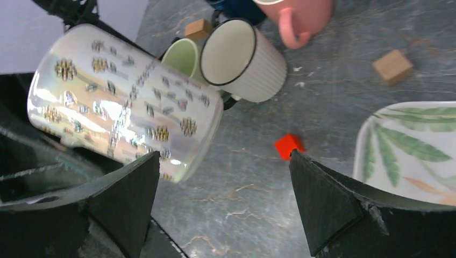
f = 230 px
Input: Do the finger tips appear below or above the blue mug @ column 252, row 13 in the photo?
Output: In the photo, the finger tips are below the blue mug @ column 252, row 13.
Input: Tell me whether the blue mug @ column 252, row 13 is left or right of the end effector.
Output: The answer is right.
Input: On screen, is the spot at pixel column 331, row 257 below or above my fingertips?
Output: The spot at pixel column 331, row 257 appears below the fingertips in the image.
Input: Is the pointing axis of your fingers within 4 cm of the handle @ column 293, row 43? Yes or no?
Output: no
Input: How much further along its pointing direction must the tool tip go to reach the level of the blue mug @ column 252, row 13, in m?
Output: Still 0.287 m.
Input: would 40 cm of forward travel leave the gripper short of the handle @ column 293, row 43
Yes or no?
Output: no
